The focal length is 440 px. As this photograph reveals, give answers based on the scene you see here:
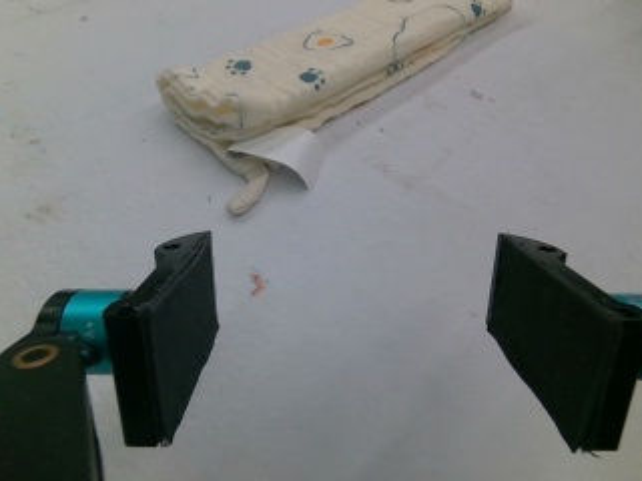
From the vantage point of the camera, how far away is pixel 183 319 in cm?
8.3

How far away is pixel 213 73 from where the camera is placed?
0.791ft

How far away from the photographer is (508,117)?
0.263m

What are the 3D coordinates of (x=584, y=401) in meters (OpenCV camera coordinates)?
(0.044, 0.027, 0.074)

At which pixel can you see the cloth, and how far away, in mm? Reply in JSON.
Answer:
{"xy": [328, 61], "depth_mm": 245}

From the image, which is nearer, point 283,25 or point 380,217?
point 380,217

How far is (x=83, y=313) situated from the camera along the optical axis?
7.6 cm

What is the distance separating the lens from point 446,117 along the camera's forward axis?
0.260 meters

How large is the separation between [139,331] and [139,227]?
13.7 cm

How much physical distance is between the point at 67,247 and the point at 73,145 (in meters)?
0.071

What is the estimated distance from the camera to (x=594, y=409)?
0.072m

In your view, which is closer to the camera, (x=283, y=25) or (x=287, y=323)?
(x=287, y=323)

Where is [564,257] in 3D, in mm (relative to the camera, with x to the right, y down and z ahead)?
(52, 4, 93)

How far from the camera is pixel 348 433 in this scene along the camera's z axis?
14.4 centimetres

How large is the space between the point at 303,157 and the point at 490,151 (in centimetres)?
10.5

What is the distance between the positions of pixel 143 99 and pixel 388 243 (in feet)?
0.563

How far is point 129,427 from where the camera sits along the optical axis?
0.072 meters

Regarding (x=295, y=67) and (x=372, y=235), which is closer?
(x=372, y=235)
